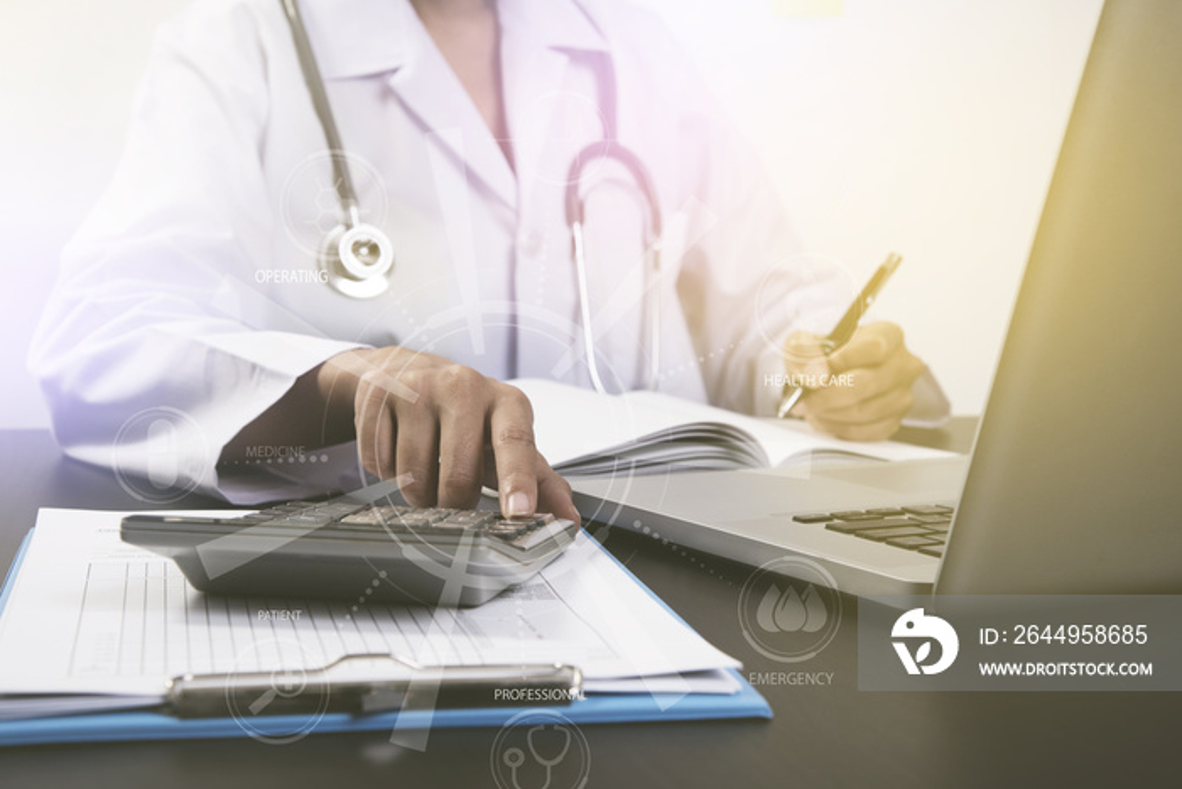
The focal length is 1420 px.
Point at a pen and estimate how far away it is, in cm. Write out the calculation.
Location: (846, 325)
Opposite edges: (777, 416), (897, 255)
Size in the image = sqrt((897 - 777)**2 + (416 - 255)**2) = 201 px
Real size ~ 14.2 cm
Distance = focal length * real size / size in the image = 1420 * 14.2 / 201 = 100.3 cm
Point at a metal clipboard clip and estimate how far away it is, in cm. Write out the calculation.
Location: (370, 690)
Opposite edges: (164, 696), (580, 680)
Size in the image = sqrt((580 - 164)**2 + (696 - 680)**2) = 416 px
Real size ~ 12.1 cm
Distance = focal length * real size / size in the image = 1420 * 12.1 / 416 = 41.3 cm
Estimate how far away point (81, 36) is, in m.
1.117
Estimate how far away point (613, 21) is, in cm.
134.2
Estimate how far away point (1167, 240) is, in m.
0.454
